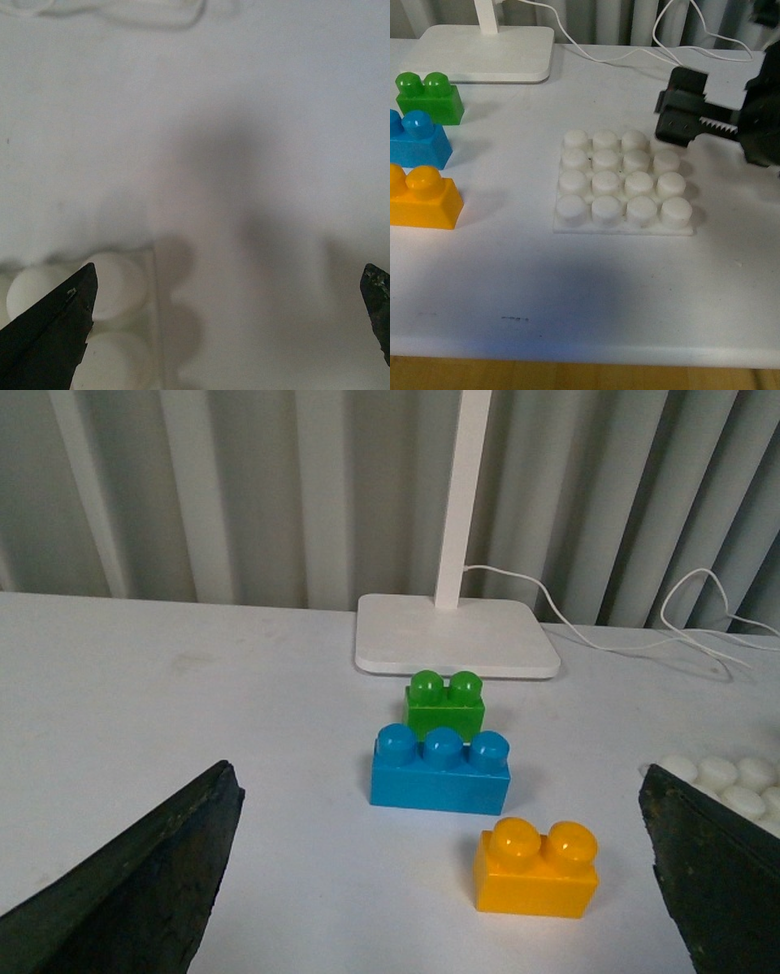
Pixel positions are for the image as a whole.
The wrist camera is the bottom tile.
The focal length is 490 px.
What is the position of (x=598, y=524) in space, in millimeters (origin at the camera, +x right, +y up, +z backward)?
(254, 201, -590)

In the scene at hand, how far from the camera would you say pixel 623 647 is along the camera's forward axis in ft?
1.947

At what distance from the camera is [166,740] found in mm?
409

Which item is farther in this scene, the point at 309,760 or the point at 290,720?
the point at 290,720

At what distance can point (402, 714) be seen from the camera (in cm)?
45.3

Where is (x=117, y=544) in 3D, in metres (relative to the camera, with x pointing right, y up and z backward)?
(-0.360, 0.191, -0.640)

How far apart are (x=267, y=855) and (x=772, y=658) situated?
0.632 metres

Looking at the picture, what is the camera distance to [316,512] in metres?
0.609

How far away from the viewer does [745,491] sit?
1.759 feet

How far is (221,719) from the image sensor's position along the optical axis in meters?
0.436

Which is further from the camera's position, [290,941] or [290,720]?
[290,720]

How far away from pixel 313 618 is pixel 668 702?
42.1cm

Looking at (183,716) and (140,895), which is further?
(183,716)

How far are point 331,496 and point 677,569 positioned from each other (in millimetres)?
438

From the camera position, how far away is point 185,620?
0.600 m

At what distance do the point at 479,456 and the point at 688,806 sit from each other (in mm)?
498

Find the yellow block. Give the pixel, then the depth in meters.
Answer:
(537, 869), 0.270 meters

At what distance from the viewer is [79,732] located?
1.345ft
